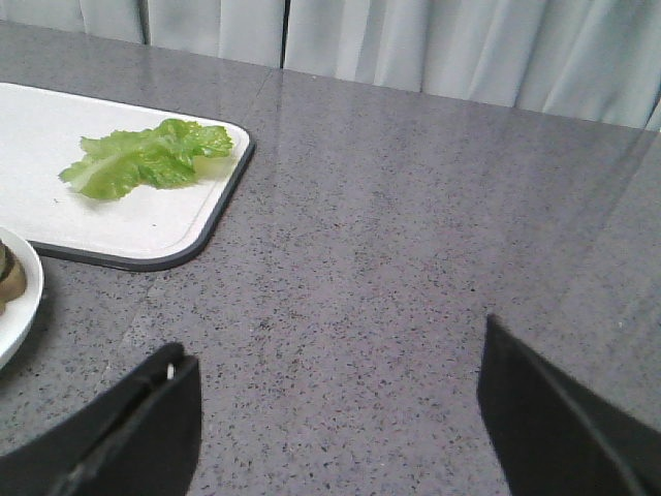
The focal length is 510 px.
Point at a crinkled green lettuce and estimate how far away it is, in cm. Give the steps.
Pixel: (122, 160)
Opposite edges: (60, 178), (231, 140)
Size in the image = √((231 − 60)² + (178 − 140)²) = 175 px
Real size ≈ 14.7 cm
Depth = focal length × real size / size in the image = 510 × 14.7 / 175 = 42.8 cm
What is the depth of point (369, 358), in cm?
33.0
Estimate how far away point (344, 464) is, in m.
0.272
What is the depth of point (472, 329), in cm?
36.4
